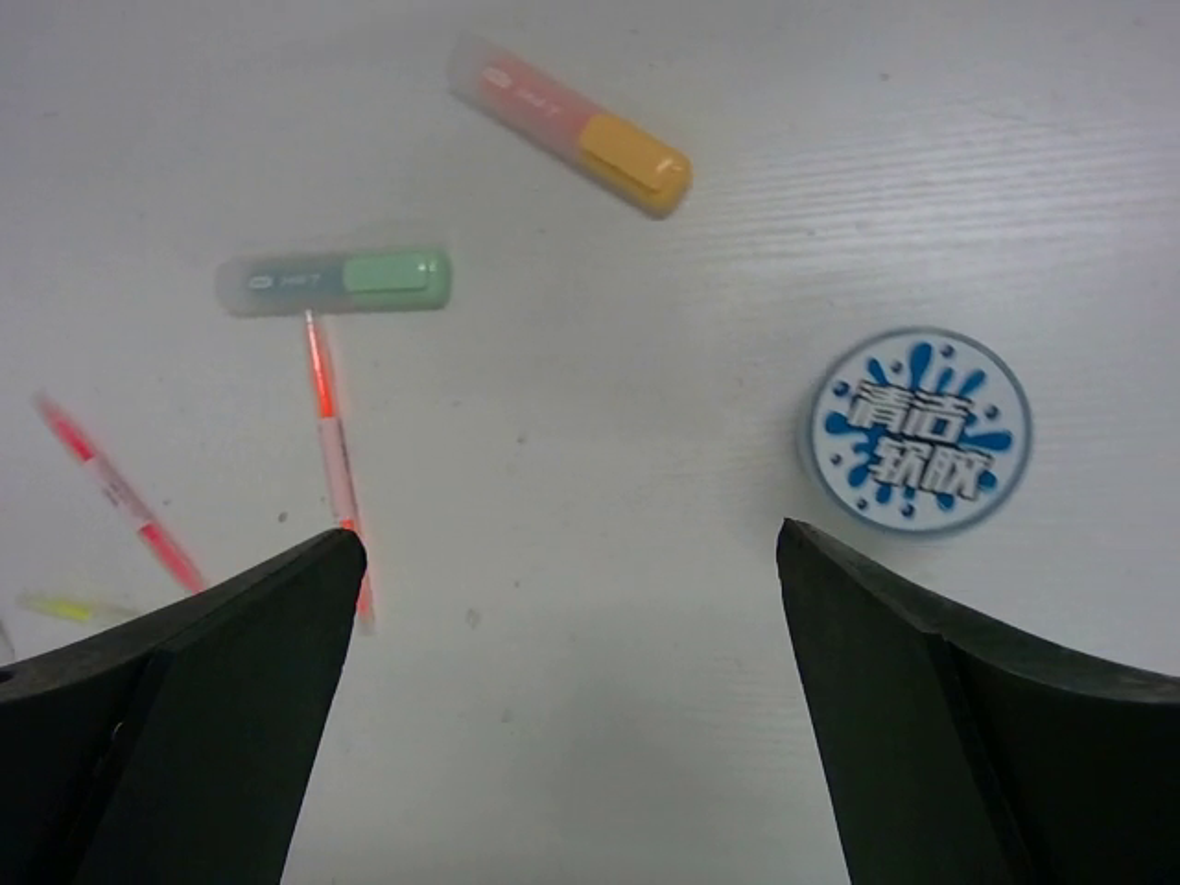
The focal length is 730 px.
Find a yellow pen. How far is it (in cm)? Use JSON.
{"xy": [649, 174], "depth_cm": 28.8}
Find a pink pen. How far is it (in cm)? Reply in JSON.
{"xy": [120, 496], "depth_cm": 37.1}
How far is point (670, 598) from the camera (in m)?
0.306
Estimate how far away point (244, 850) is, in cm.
10.0
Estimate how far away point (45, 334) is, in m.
0.386
